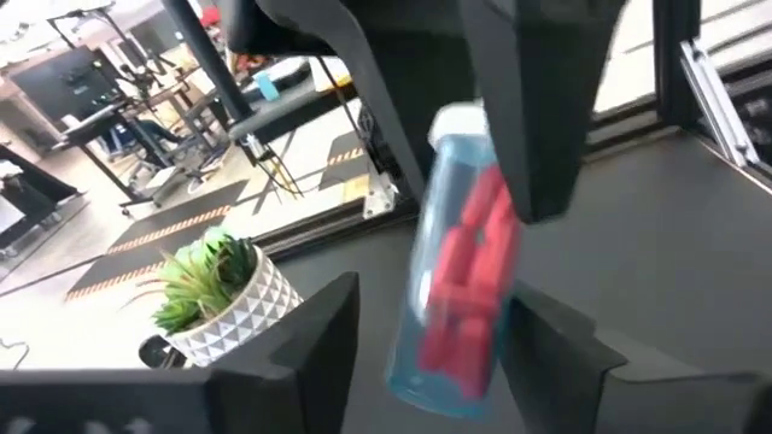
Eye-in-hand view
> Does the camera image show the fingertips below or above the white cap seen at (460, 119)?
below
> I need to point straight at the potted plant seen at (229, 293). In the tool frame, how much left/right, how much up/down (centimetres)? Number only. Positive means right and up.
-17.1, -14.7
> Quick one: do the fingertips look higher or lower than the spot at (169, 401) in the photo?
higher
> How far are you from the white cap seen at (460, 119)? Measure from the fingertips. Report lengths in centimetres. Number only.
4.9
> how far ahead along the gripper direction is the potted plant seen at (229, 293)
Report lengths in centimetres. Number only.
24.5
